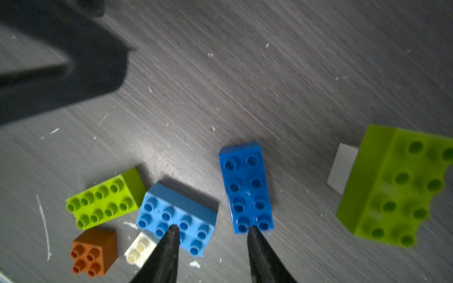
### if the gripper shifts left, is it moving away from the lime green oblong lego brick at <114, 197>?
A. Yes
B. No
B

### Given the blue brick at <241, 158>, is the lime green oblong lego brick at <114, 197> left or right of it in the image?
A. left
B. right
A

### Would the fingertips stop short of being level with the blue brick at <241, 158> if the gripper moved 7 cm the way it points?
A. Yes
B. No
B

